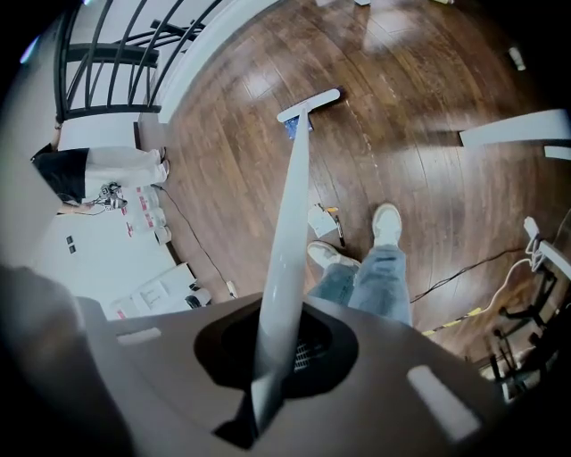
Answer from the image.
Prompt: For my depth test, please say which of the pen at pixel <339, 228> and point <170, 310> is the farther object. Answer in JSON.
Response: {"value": "point <170, 310>"}

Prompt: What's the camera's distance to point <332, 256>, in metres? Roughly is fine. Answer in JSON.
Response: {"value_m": 0.58}

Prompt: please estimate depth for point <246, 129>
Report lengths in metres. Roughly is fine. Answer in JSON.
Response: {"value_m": 0.56}

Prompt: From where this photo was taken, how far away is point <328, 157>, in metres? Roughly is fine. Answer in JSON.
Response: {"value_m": 0.46}

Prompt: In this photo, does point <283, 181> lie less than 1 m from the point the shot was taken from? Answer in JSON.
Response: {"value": true}

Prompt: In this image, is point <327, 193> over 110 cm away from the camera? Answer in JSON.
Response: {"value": false}

